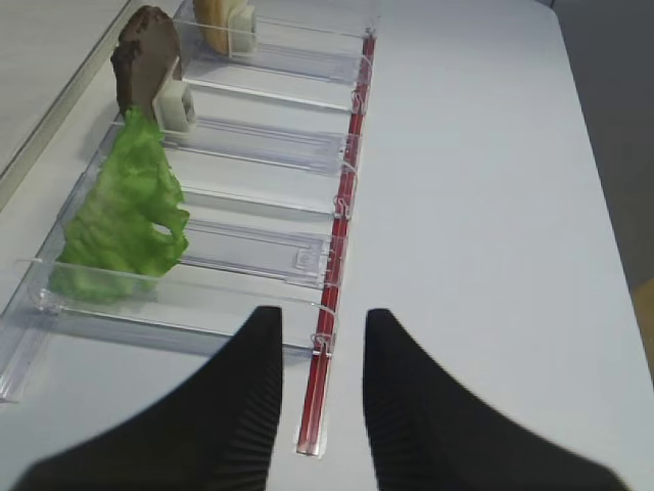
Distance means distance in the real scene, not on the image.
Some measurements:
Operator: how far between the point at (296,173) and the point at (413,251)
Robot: Roughly 108 mm.
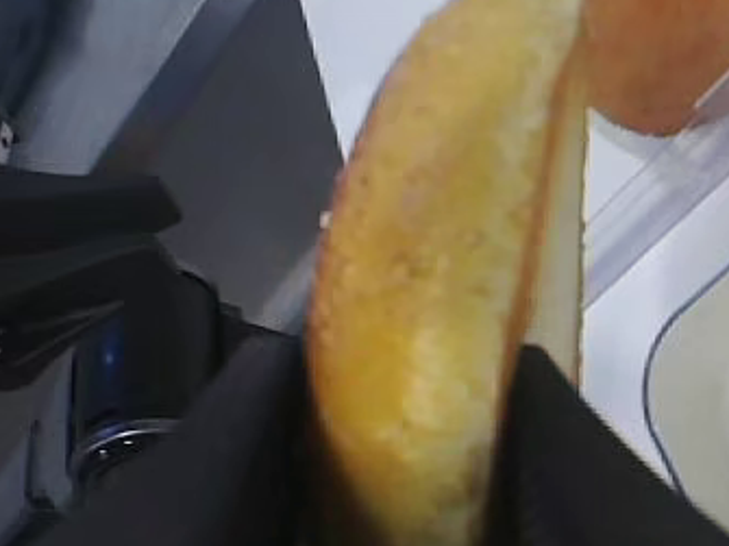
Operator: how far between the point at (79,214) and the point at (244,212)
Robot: Roughly 337 mm.
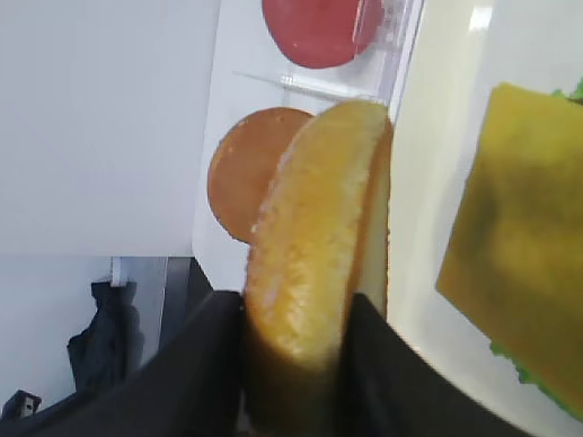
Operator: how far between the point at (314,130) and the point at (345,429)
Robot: Roughly 61 mm.
